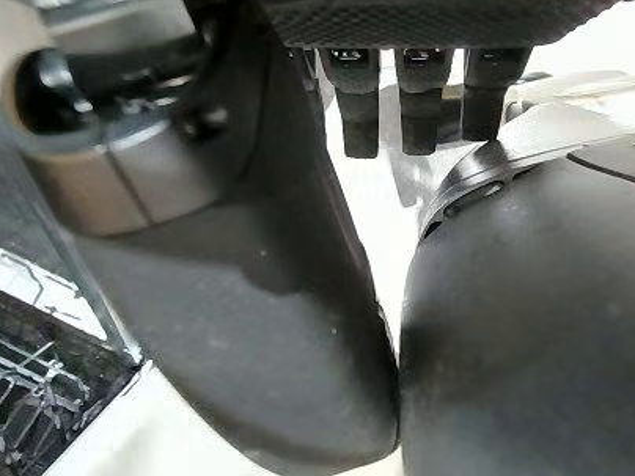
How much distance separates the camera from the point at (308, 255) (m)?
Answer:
0.059 m
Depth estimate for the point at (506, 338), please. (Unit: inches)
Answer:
2.3 in
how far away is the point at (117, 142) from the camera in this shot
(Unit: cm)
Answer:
4.7 cm
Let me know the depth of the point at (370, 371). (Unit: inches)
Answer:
2.9 in
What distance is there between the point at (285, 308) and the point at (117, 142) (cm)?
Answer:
2.7 cm
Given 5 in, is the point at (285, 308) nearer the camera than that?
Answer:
yes
